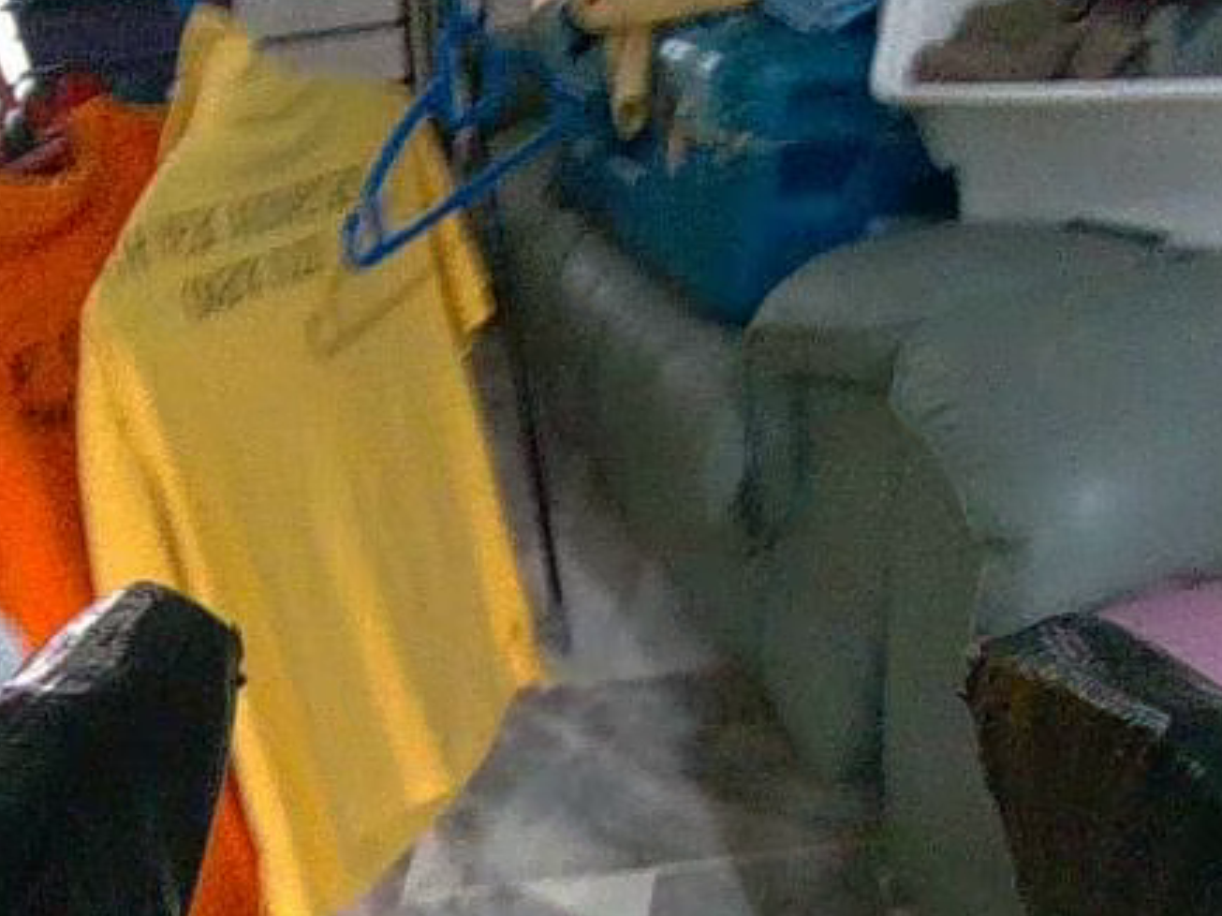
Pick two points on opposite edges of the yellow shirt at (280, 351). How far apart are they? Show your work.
True size ~ 61.6 cm
Edges: (235, 22), (355, 899)
Apparent size = sqrt((355 - 235)**2 + (899 - 22)**2) = 885 px
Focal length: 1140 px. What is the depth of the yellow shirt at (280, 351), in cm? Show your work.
Distance from the camera = focal length * true size / apparent size = 1140 * 61.6 / 885 = 79.3 cm
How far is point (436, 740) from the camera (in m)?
0.979
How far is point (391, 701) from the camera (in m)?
0.910
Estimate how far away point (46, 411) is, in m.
0.691
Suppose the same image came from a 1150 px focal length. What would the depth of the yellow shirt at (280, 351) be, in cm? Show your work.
Distance from the camera = focal length * true size / apparent size = 1150 * 61.6 / 885 = 80.0 cm
